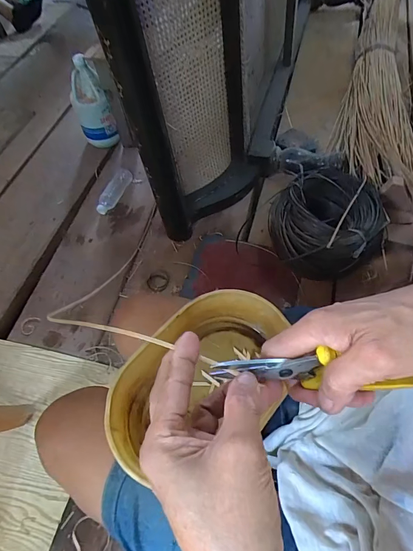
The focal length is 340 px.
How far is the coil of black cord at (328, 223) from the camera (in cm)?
92.9
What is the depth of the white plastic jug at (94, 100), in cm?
118.0
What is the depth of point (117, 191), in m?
1.109
